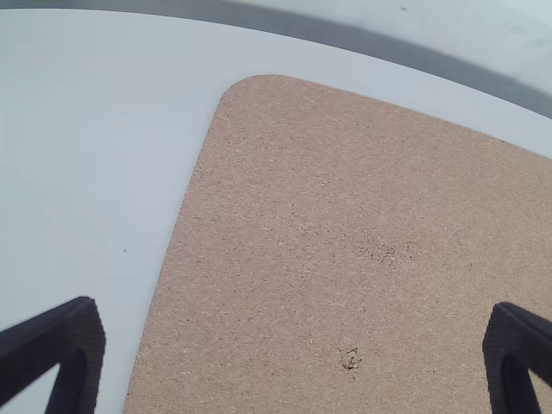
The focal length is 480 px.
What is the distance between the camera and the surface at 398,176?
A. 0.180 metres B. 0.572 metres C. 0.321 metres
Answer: C.
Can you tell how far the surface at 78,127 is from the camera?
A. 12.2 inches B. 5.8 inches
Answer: A.
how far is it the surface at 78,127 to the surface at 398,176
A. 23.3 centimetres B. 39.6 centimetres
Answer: A.
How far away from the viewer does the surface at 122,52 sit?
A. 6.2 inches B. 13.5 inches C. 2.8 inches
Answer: B.
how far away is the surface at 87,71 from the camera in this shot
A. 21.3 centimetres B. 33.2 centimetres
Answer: B.
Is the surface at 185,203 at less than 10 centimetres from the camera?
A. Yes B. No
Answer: B.
